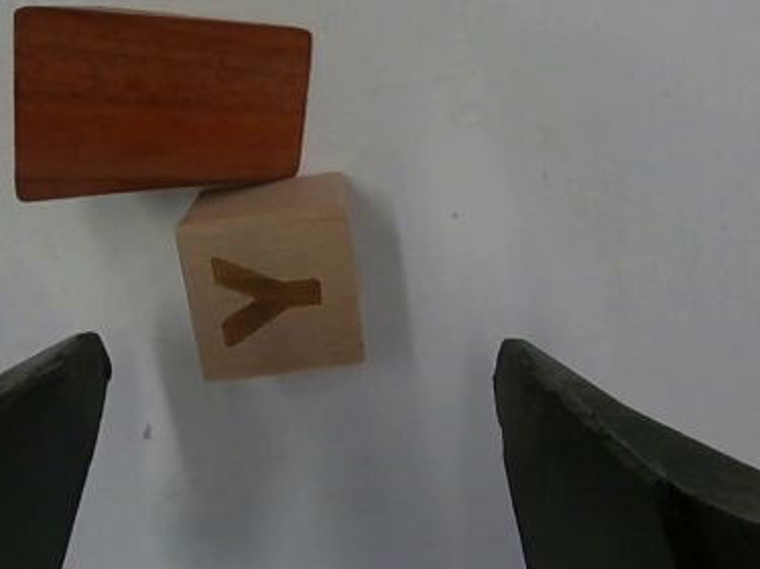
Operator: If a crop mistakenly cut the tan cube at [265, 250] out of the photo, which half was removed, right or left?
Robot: Left.
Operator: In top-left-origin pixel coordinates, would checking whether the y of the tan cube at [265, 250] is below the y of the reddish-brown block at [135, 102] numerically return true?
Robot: No.
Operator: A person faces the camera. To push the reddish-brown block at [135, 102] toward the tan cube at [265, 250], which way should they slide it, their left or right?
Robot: Left.
